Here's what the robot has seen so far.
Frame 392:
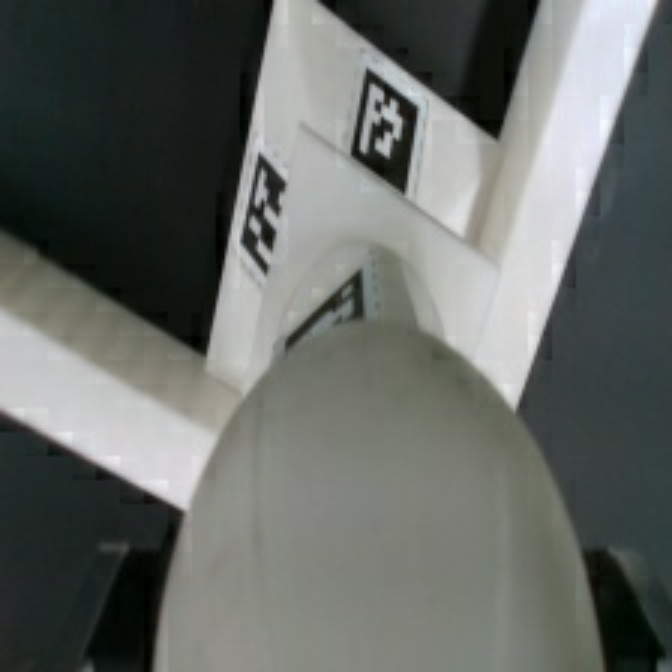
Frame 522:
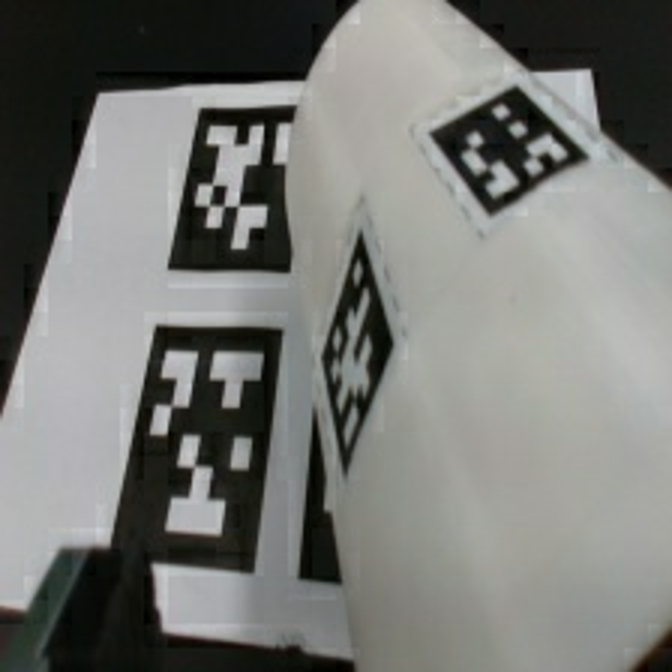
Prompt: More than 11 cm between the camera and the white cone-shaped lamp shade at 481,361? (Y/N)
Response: N.

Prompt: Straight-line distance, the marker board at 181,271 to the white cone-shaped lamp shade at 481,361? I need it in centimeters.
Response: 14.0

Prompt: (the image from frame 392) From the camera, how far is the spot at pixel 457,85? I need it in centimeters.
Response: 17.3

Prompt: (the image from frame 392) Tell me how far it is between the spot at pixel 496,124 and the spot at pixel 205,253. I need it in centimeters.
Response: 11.2

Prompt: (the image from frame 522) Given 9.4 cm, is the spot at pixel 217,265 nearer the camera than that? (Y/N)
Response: N.

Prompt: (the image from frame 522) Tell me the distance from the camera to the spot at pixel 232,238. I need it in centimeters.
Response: 18.3

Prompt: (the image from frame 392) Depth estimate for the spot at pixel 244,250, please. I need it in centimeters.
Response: 16.9

